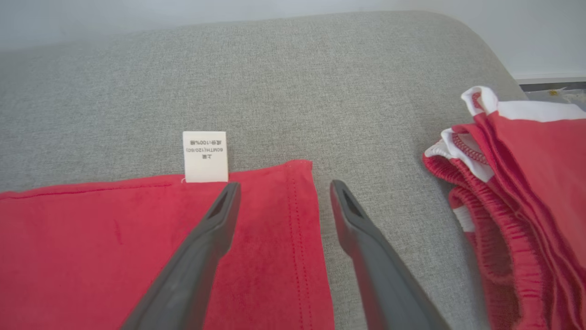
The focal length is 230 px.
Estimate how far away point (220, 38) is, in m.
0.229
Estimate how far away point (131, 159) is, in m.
0.162
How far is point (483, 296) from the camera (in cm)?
13.9
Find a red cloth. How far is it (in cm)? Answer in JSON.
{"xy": [92, 235], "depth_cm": 13.6}
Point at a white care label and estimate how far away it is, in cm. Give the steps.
Position in the image: (204, 143)
Endpoints: (204, 131), (206, 182)
Size in pixels = sqrt((206 - 204)^2 + (182 - 131)^2) = 51 px
True size ≈ 3.2 cm
Depth = focal length * true size / size in pixels = 230 * 3.2 / 51 = 14.4 cm
